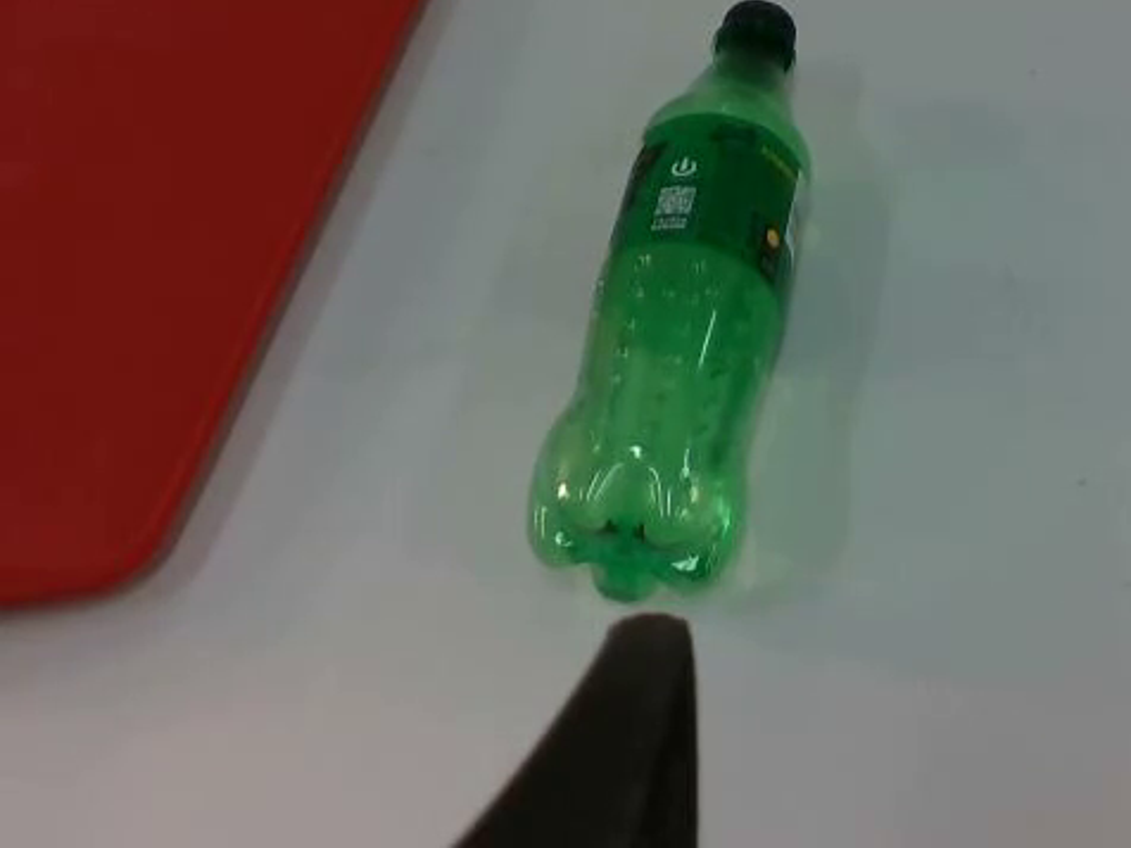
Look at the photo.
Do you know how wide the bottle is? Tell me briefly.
Somewhere near 0.06 metres.
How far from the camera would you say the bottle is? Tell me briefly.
Looks like 0.41 metres.
